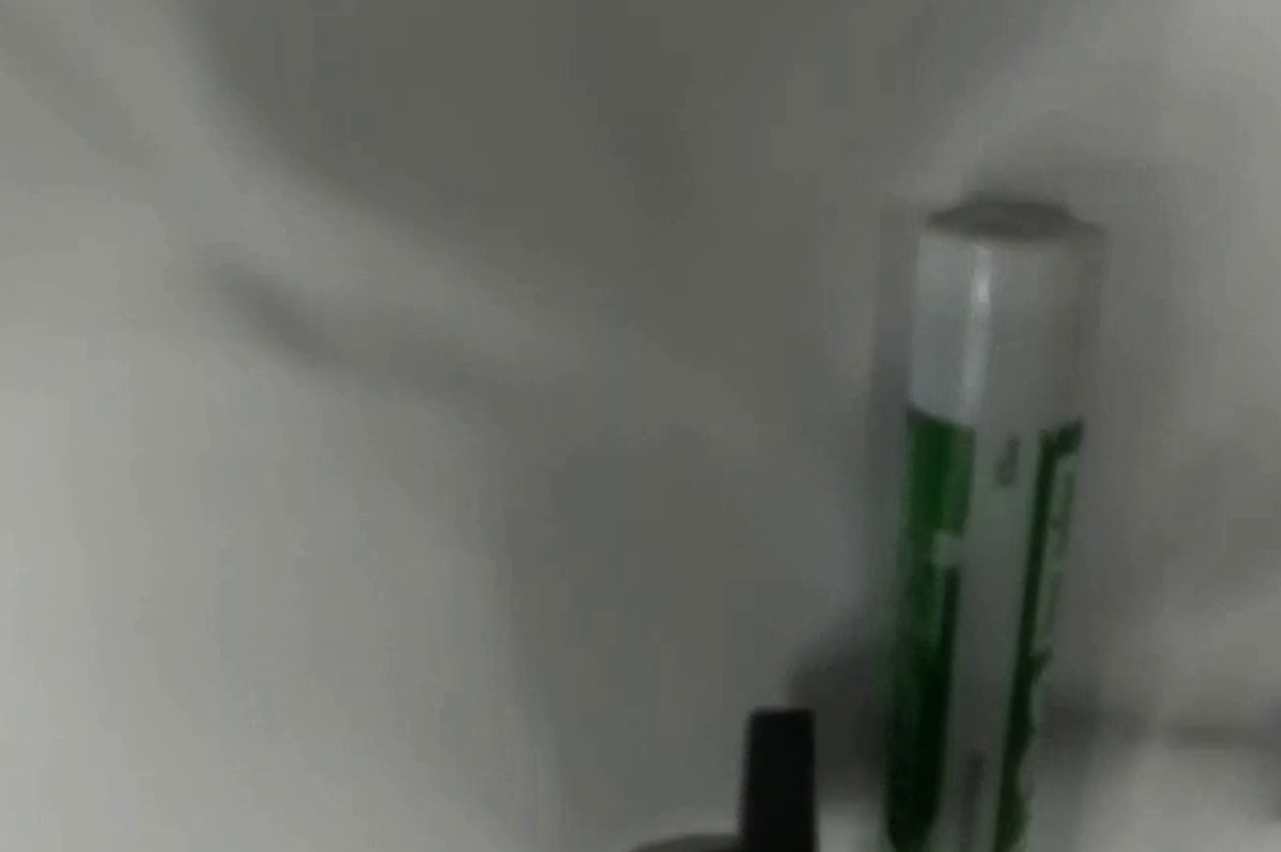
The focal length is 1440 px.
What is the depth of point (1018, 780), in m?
0.16
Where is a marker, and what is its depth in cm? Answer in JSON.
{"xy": [1008, 252], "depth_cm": 13.3}
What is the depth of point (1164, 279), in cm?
14.6
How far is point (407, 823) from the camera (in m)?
0.17
